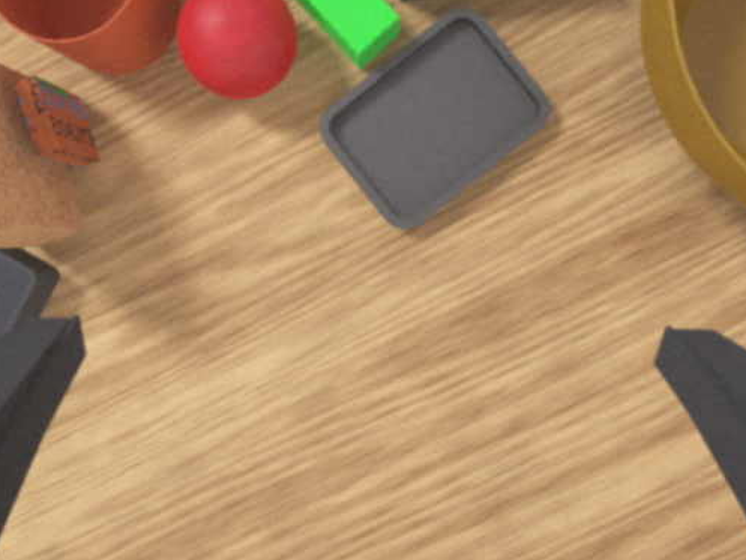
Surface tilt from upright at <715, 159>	4 deg
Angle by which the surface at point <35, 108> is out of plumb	88 deg
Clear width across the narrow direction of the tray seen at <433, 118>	76 mm
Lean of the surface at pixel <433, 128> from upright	90 deg
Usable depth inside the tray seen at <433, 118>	9 mm
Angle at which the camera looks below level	86 deg
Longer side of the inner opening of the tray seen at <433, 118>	106 mm
